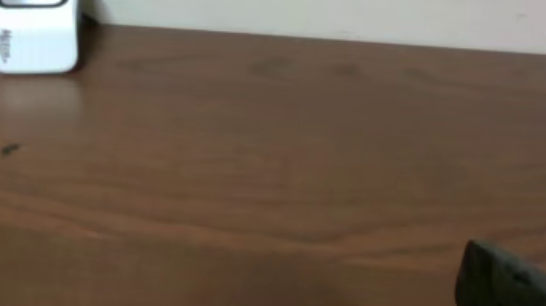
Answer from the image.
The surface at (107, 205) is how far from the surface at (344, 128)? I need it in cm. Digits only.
21.5

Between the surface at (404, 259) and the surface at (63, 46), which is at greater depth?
surface at (63, 46)

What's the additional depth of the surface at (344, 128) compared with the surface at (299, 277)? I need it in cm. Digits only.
13.8

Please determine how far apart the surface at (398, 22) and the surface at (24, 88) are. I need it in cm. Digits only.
41.3

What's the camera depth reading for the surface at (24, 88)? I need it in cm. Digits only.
44.8

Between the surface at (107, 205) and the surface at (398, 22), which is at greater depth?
surface at (398, 22)

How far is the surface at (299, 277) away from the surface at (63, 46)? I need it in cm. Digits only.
31.2

